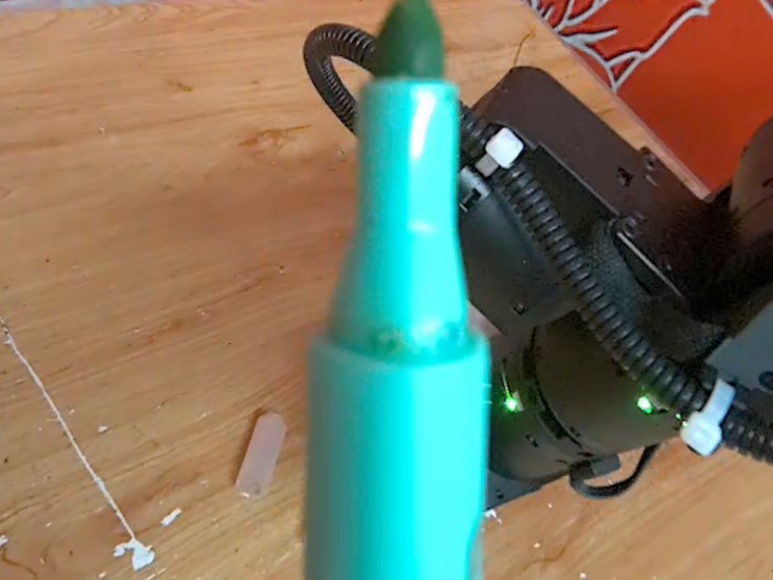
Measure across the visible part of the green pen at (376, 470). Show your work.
Real size ~ 1.4 cm
Endpoints: (307, 468), (483, 474)
Apparent size = sqrt((483 - 307)**2 + (474 - 468)**2) = 176 px
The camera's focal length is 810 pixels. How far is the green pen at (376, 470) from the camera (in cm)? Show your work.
Distance from the camera = focal length * real size / apparent size = 810 * 1.4 / 176 = 6.4 cm
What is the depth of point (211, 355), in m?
0.434
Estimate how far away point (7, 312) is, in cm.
41.1
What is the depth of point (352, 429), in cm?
6.2
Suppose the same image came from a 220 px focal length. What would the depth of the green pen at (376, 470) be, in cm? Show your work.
Distance from the camera = focal length * real size / apparent size = 220 * 1.4 / 176 = 1.8 cm
